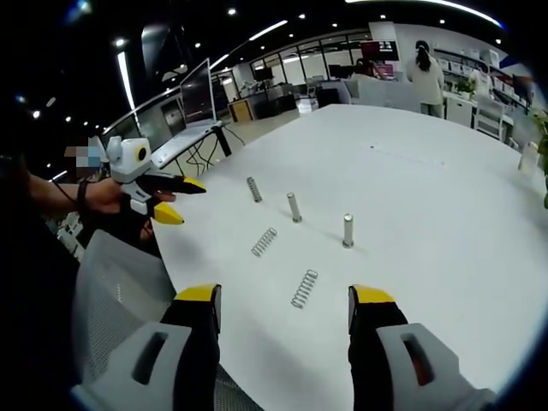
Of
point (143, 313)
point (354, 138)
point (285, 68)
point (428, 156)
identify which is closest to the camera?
point (143, 313)

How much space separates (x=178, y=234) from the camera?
0.39 meters

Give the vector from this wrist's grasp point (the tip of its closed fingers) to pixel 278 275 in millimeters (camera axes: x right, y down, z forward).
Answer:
(-8, 34, 125)

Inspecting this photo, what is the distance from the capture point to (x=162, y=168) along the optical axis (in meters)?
0.46

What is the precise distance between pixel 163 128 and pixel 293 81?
4347 mm

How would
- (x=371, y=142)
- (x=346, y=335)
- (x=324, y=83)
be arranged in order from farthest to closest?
(x=324, y=83) → (x=371, y=142) → (x=346, y=335)

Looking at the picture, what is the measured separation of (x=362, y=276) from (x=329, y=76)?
5954 millimetres

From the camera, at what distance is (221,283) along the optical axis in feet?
0.85

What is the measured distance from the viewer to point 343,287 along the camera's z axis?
210 mm

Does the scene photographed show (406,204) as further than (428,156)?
No

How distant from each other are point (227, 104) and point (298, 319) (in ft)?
20.16

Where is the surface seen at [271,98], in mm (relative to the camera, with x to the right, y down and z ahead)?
(-297, -3152, 4499)

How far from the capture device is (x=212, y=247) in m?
0.33

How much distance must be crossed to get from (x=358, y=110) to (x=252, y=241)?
92.3 centimetres

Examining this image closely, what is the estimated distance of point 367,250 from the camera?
0.786ft

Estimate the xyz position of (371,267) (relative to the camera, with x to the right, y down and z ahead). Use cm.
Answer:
(12.3, 8.0, 21.8)

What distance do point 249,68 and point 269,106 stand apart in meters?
1.88

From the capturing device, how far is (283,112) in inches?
181.15

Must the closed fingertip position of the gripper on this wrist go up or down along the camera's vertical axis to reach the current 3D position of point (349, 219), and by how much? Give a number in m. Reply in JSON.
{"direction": "up", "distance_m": 0.049}

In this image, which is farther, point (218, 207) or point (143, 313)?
point (218, 207)

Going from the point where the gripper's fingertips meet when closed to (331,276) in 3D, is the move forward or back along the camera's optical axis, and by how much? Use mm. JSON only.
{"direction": "forward", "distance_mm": 102}

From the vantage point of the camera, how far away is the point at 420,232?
22.8cm

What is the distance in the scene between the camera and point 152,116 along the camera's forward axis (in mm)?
4109

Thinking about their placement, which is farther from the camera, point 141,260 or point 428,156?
point 428,156

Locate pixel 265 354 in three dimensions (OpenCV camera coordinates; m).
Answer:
(-0.020, 0.174, 0.166)

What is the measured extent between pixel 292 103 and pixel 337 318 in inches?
215.10

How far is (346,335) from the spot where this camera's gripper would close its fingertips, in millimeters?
115
